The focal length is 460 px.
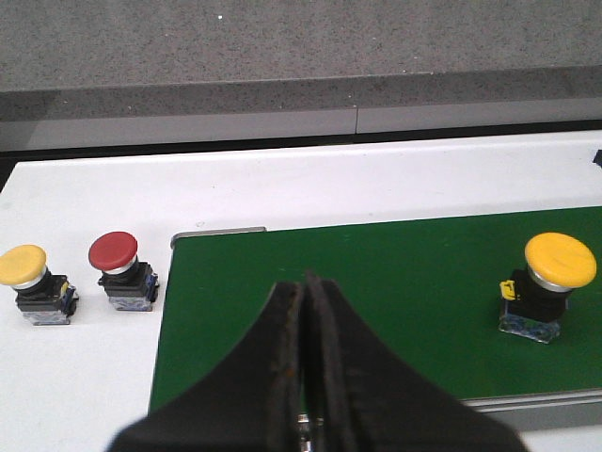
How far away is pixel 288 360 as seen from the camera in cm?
7.5

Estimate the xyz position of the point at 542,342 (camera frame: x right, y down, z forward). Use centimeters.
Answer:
(16.1, 9.2, 31.2)

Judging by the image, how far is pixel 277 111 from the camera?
0.527 m

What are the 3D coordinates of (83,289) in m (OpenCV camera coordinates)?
(-0.204, 0.079, 0.435)

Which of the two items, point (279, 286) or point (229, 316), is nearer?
point (279, 286)

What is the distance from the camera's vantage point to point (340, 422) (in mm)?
65

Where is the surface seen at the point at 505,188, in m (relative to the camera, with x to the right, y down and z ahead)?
(0.223, -0.018, 0.507)

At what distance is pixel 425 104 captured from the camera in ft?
1.736

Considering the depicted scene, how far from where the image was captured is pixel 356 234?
0.382 m

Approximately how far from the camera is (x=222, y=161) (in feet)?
1.812

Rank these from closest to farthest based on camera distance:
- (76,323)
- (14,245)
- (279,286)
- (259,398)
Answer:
(259,398), (279,286), (76,323), (14,245)

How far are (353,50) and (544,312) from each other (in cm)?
35.2

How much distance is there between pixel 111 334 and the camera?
1.316 feet

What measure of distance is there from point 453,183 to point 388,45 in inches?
6.90

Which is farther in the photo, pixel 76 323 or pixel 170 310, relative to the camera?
pixel 76 323

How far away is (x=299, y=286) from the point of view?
0.356ft

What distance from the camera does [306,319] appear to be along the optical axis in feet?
0.356

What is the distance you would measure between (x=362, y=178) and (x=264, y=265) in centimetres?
20.4

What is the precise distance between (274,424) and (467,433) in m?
0.023

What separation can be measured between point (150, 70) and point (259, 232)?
9.85 inches

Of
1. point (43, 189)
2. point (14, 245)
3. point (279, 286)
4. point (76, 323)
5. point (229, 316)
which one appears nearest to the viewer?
point (279, 286)

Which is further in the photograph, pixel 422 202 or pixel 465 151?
pixel 465 151

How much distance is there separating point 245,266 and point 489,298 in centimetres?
18.4
